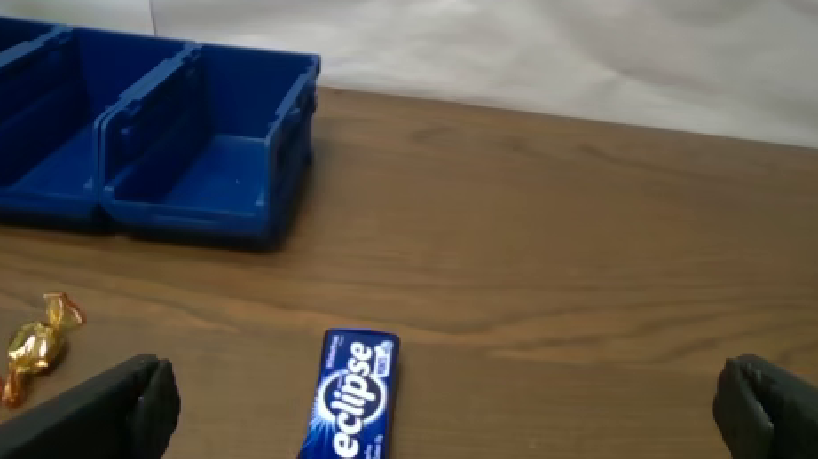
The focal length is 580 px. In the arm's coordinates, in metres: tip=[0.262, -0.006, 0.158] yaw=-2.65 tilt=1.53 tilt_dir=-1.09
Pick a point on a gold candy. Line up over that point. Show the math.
Gold candy: at (36, 346)
Going straight down, the gripper lands: below the picture
Offset right in the picture: about -0.181 m
Offset up in the picture: about 0.120 m
Picture right, in the arm's axes = (cos(yaw), sin(yaw)) = (cos(-2.65), sin(-2.65)) = (-0.882, -0.472)
Picture up, in the arm's axes = (-sin(yaw), cos(yaw)) = (0.472, -0.882)
Move = offset right * picture right + offset up * picture up = -0.181 * (-0.882, -0.472) + 0.120 * (0.472, -0.882) = (0.216, -0.020) m
New position = tip + move = (0.262, -0.006) + (0.216, -0.020) = (0.478, -0.026) m
Distance to move = sqrt(0.216^2 + (-0.020)^2) = 0.217 m
Lined up before moving (within 0.02 m)? 0.217 >= 0.02, so no
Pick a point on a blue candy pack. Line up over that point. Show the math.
Blue candy pack: at (343, 456)
Going straight down, the gripper lands: below the picture
Offset right in the picture: about -0.028 m
Offset up in the picture: about 0.073 m
Picture right, in the arm's axes = (cos(yaw), sin(yaw)) = (cos(-2.65), sin(-2.65)) = (-0.882, -0.472)
Picture up, in the arm's axes = (-sin(yaw), cos(yaw)) = (0.472, -0.882)
Move = offset right * picture right + offset up * picture up = -0.028 * (-0.882, -0.472) + 0.073 * (0.472, -0.882) = (0.059, -0.051) m
New position = tip + move = (0.262, -0.006) + (0.059, -0.051) = (0.321, -0.057) m
Distance to move = sqrt(0.059^2 + (-0.051)^2) = 0.078 m
Lined up before moving (within 0.02 m)? 0.078 >= 0.02, so no
